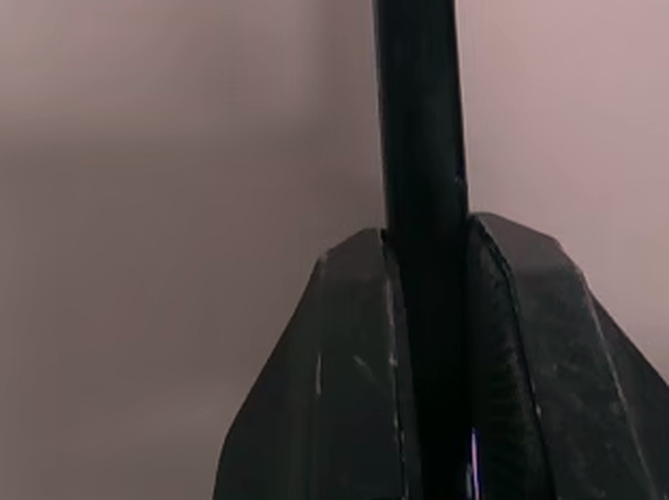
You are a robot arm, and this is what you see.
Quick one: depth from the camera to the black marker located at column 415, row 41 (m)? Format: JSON {"answer_m": 0.091}
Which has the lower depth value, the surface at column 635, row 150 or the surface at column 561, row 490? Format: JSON {"answer": "surface at column 561, row 490"}
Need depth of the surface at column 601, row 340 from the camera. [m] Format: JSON {"answer_m": 0.070}
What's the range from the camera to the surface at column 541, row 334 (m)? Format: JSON {"answer_m": 0.071}
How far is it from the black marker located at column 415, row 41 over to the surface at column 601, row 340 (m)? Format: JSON {"answer_m": 0.039}
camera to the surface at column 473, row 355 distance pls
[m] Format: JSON {"answer_m": 0.083}
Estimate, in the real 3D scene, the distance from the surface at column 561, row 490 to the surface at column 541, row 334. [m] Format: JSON {"answer_m": 0.014}
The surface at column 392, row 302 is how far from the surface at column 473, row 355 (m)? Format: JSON {"answer_m": 0.012}
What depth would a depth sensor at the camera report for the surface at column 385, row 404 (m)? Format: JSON {"answer_m": 0.066}
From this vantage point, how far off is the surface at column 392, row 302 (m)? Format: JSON {"answer_m": 0.077}
